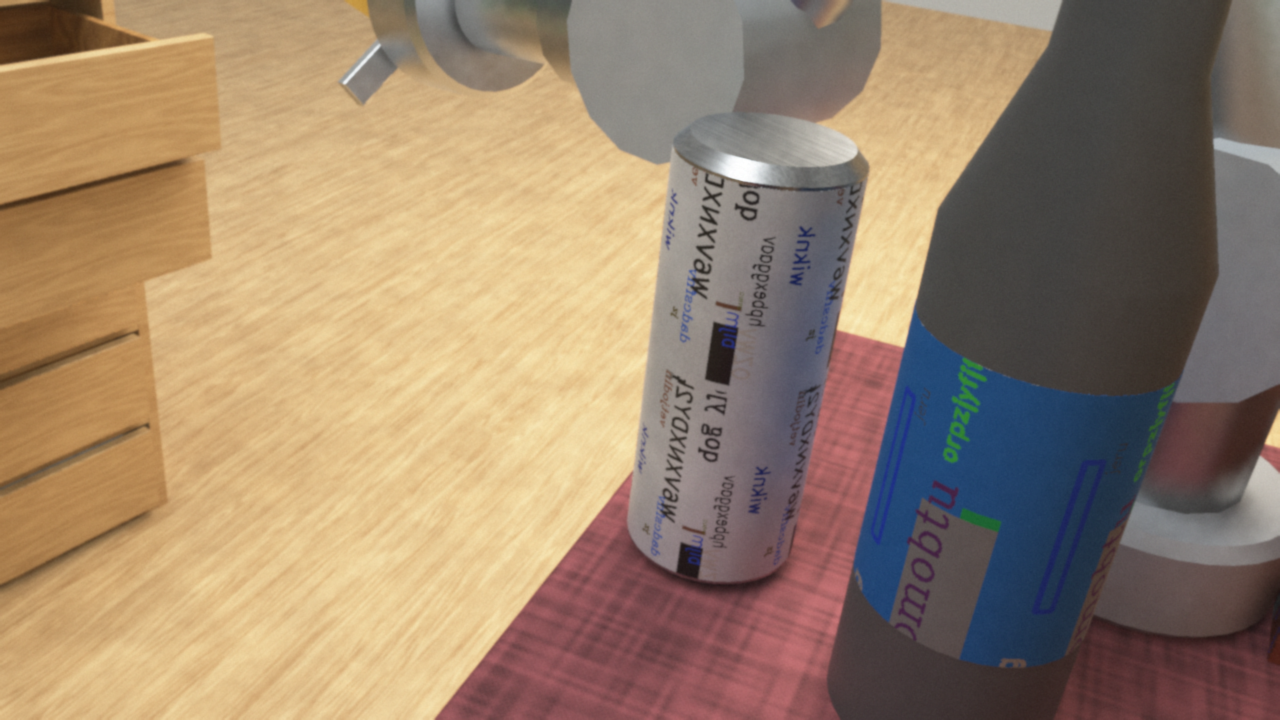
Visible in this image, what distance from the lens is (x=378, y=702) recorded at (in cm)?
110.5

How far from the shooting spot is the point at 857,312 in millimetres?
1986

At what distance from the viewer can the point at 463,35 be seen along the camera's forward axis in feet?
1.569

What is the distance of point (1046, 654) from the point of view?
27.8 centimetres

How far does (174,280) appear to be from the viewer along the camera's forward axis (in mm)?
1828

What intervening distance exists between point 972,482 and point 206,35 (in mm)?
896

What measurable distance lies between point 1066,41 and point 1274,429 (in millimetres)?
1779

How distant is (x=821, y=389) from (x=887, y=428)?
51mm

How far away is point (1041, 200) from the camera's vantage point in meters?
0.233

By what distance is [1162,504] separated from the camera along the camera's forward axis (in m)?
0.354

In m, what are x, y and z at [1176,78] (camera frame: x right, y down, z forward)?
(0.103, -0.054, 0.225)

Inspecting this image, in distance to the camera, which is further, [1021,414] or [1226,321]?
[1226,321]

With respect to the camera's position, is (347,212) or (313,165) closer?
(347,212)

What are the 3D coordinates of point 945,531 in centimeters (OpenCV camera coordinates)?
(7.0, 3.9, 26.7)

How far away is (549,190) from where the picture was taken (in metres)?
2.346

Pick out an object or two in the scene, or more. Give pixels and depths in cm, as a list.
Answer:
- can (741,340): 31.1 cm

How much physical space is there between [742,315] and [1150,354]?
0.104 meters

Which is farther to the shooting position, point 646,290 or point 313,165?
point 313,165
